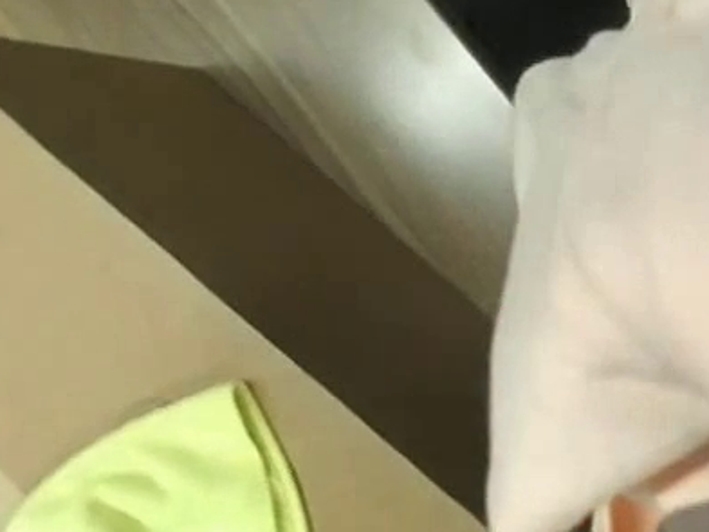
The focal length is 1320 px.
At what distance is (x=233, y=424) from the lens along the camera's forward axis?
2.012 ft

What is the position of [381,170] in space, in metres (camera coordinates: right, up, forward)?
(0.019, 0.063, 0.888)

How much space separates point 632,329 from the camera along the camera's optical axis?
5.93 inches

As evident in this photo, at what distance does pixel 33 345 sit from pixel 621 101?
551 mm

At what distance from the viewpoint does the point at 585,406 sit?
15.8 cm

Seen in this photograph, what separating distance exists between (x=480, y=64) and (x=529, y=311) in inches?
28.10

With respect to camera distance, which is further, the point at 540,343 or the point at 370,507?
the point at 370,507

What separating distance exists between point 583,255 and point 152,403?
0.509 meters

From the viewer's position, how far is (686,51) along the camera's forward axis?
14.5 centimetres

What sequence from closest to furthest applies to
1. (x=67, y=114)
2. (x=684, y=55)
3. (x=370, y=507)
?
(x=684, y=55)
(x=370, y=507)
(x=67, y=114)

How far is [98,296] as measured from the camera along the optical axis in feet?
2.135

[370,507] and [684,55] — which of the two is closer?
[684,55]

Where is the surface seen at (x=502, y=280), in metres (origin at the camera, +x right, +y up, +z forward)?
(0.096, -0.009, 0.856)

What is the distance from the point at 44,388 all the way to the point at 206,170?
16.2 cm

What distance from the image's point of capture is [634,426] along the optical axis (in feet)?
0.513

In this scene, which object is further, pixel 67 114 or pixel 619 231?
pixel 67 114

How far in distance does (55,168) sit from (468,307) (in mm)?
292

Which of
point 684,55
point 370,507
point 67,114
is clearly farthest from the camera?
point 67,114

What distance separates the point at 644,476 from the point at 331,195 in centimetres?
71.7

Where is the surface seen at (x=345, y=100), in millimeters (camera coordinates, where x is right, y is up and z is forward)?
(-4, 110, 896)

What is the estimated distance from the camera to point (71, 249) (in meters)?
0.656

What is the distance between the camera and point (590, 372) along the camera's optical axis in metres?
0.156

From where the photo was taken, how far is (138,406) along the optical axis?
2.117ft
